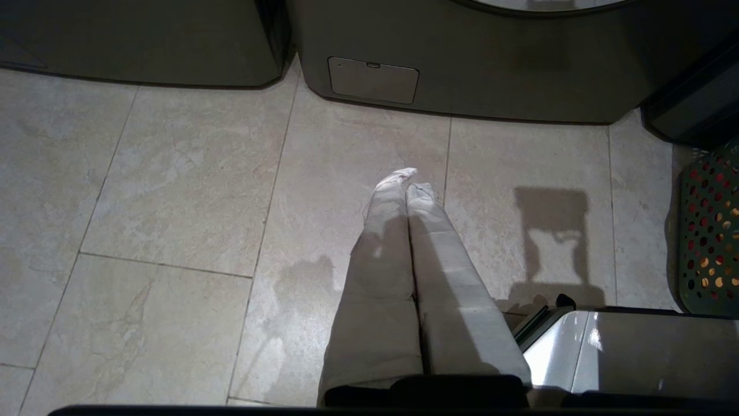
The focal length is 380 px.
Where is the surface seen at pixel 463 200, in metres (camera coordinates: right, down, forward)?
(0.184, -0.022, 0.729)

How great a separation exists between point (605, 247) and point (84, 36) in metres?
1.015

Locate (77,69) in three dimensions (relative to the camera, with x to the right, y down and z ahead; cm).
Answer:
(-57.9, -28.3, 74.3)

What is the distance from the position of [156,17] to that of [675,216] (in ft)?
3.284

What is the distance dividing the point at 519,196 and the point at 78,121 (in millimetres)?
902

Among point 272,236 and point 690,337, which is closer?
point 690,337

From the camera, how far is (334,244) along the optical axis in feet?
2.303

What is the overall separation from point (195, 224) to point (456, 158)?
52.1 centimetres

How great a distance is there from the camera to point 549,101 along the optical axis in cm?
69.3

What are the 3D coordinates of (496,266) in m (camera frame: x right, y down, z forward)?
(0.237, 0.100, 0.695)

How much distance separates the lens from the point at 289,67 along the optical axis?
0.802 metres

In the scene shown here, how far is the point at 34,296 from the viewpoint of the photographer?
0.668m

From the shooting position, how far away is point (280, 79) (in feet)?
2.613

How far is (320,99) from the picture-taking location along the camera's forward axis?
78.6cm

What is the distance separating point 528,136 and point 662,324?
446 mm

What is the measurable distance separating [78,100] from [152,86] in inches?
5.93

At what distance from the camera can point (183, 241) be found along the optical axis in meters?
0.699

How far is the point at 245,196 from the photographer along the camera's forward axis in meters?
0.725

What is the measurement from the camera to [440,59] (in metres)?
0.610

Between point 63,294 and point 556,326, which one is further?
point 63,294

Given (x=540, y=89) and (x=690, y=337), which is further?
(x=540, y=89)
